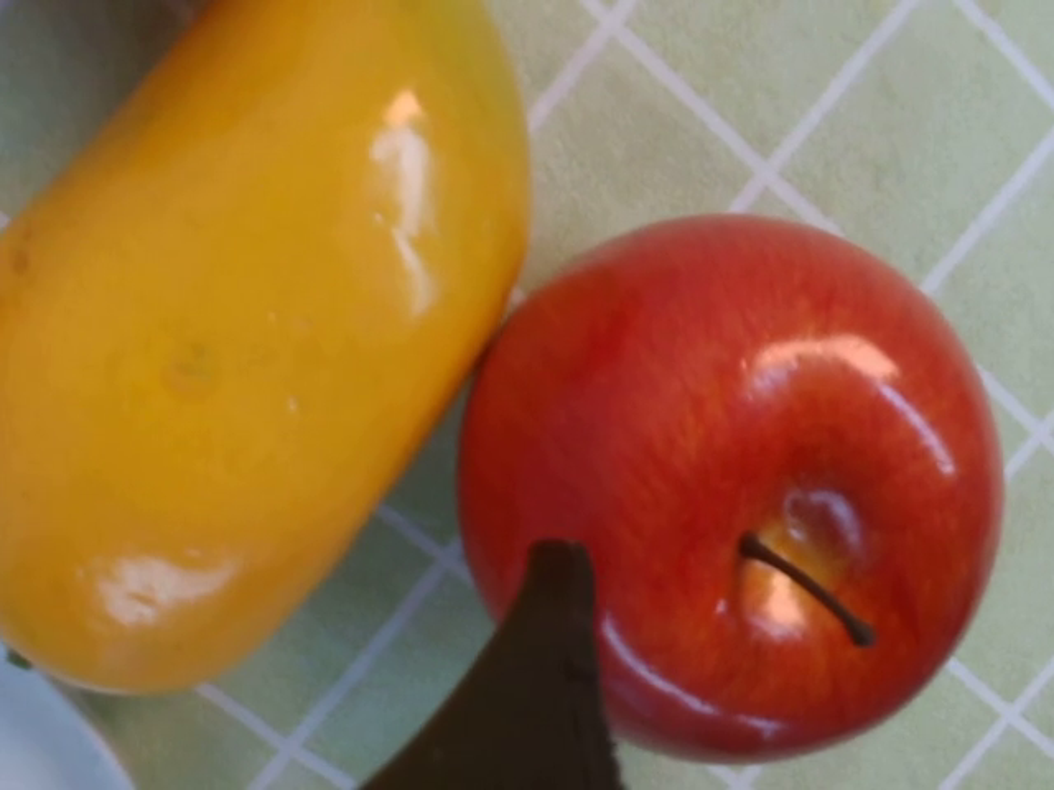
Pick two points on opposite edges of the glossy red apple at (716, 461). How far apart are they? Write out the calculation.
Actual size: about 7.8 cm
Opposite edges: (534, 294), (940, 667)
Apparent size = sqrt((940 - 534)^2 + (667 - 294)^2) = 551 px
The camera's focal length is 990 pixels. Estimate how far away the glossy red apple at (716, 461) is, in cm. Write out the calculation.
Distance = focal length * actual size / apparent size = 990 * 7.8 / 551 = 14.0 cm
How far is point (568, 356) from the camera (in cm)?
13.4
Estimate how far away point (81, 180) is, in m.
0.130
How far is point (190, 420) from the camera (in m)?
0.128
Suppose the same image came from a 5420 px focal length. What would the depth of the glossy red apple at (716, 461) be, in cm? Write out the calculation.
Distance = focal length * actual size / apparent size = 5420 * 7.8 / 551 = 76.7 cm
